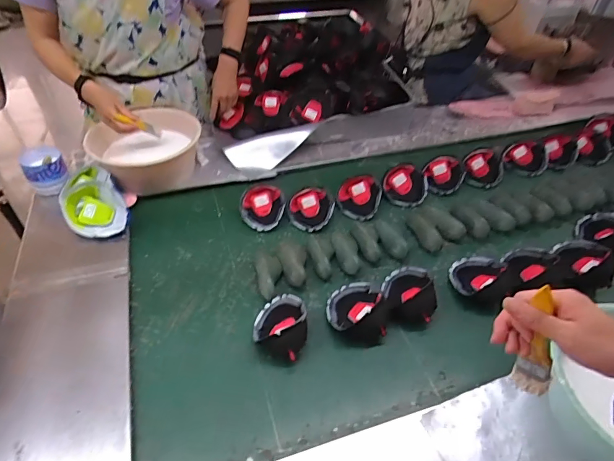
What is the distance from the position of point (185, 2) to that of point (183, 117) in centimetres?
30.9

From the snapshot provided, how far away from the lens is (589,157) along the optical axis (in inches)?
52.55

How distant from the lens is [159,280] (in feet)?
3.140

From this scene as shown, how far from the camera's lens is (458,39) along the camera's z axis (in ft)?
4.809

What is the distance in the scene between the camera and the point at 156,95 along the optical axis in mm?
1217

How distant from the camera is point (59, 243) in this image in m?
1.054

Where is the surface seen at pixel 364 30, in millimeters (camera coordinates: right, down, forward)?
(210, -726, 1495)

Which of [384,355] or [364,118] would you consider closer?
[384,355]

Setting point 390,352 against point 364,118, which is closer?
point 390,352

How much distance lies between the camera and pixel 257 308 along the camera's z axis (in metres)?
0.918

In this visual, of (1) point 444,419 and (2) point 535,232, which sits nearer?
(1) point 444,419

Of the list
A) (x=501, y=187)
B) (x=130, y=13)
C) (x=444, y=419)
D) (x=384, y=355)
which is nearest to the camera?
(x=444, y=419)

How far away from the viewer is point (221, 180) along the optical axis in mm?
1216

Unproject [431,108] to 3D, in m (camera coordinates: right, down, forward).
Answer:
(0.471, -0.462, 1.565)

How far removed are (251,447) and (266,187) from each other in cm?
66.4

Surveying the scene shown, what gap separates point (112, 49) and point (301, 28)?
69.5 centimetres

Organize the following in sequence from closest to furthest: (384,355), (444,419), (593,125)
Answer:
(444,419), (384,355), (593,125)

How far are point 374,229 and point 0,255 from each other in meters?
1.338

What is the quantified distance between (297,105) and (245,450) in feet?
3.231

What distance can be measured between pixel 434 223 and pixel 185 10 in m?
0.893

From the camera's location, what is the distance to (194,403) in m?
0.745

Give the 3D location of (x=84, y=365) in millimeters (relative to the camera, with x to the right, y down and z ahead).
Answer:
(-412, 249, 764)

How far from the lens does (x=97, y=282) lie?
36.20 inches
